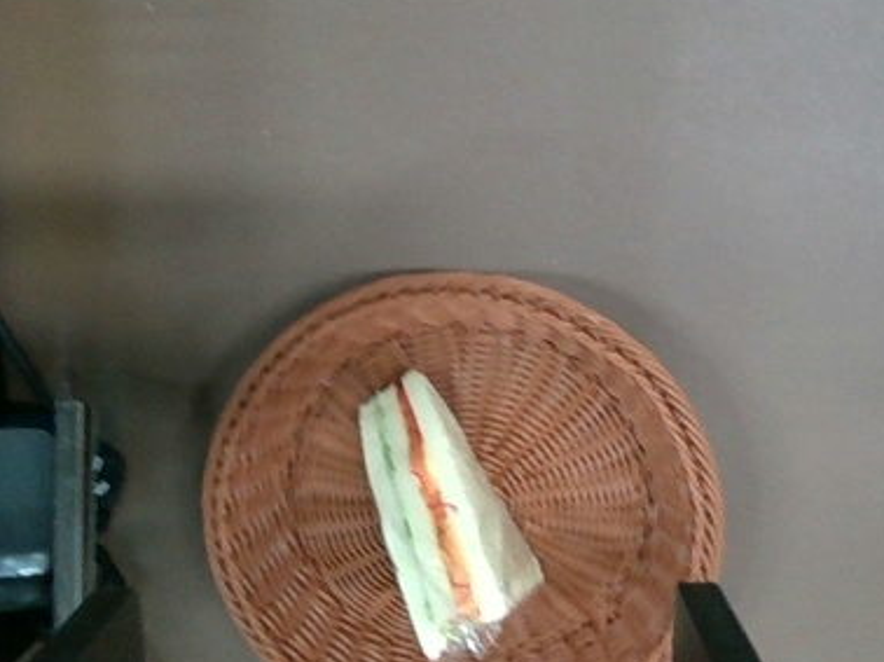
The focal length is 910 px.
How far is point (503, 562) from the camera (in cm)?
47.9
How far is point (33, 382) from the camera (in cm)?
55.8
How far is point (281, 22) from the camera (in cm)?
51.2
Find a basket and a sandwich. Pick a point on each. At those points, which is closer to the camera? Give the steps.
Basket: at (312, 611), depth ≈ 55.6 cm
Sandwich: at (438, 520), depth ≈ 46.7 cm
Comparison: 46.7 < 55.6
Closer: sandwich
